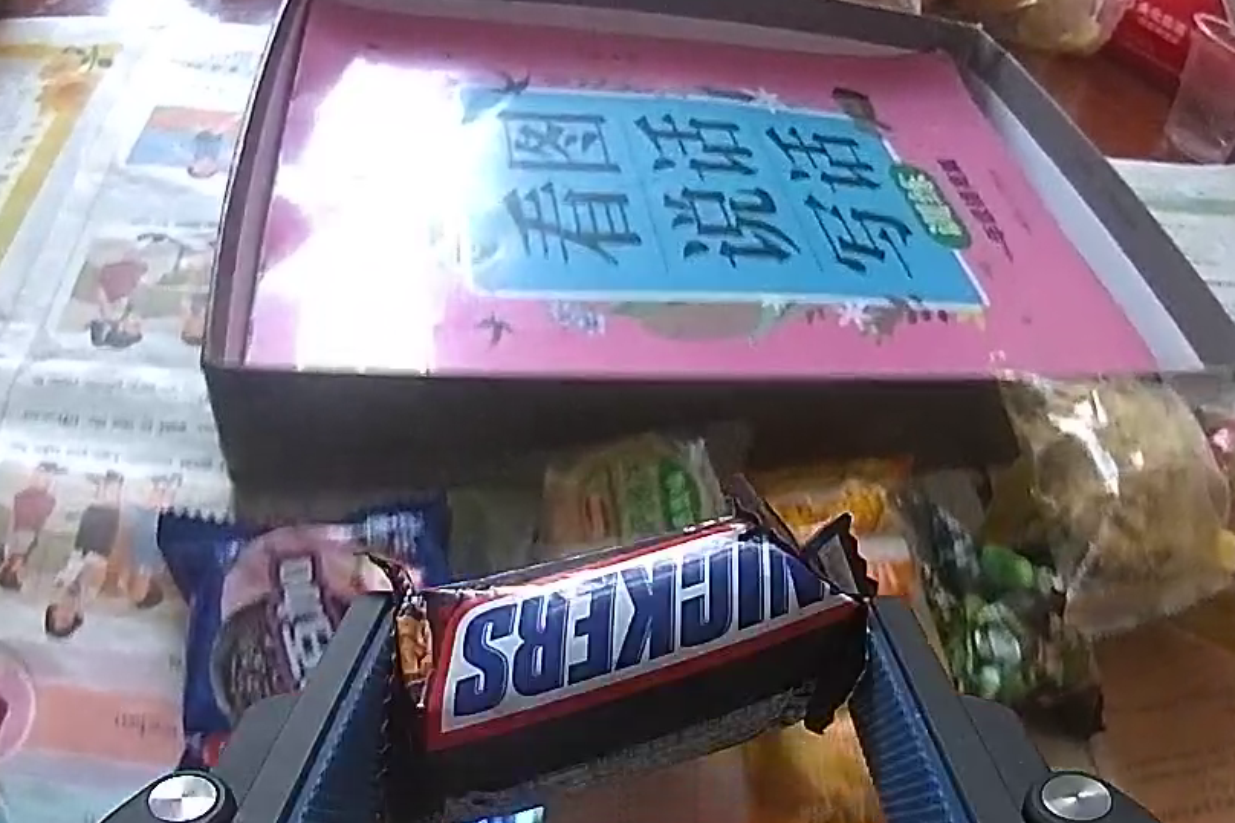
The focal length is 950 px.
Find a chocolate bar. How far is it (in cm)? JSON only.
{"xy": [654, 650], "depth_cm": 11.4}
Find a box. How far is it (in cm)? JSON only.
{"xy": [526, 202], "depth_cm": 28.6}
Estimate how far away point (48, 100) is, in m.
0.295
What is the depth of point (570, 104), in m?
0.333
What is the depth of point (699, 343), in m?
0.255
